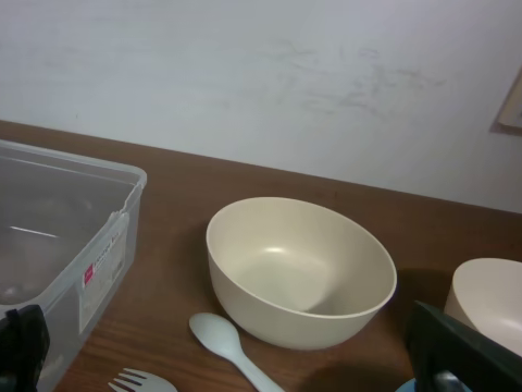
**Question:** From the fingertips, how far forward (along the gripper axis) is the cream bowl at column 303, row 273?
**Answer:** 9.4 in from the fingertips.

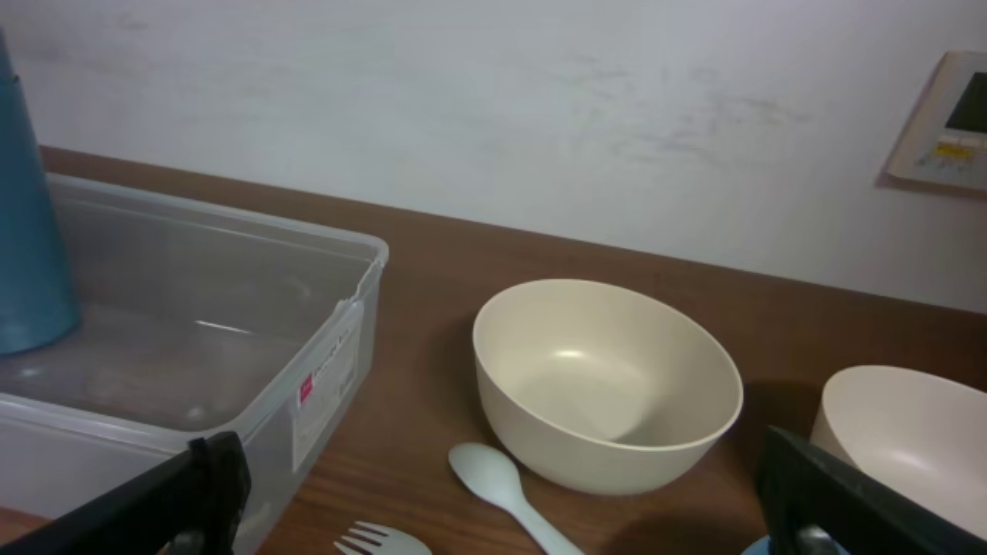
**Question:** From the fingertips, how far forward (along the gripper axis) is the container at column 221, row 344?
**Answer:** 9.5 in from the fingertips.

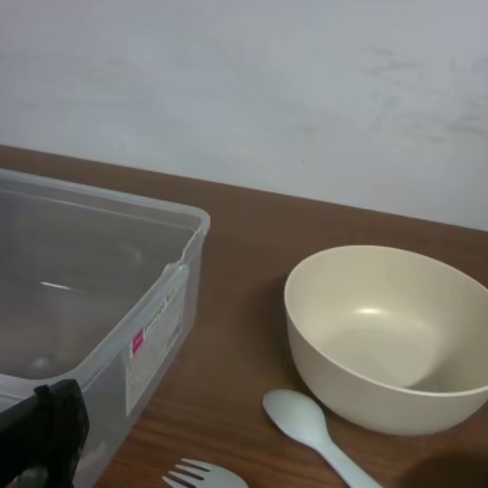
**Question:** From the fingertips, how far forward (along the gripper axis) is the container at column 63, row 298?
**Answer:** 9.7 in from the fingertips.

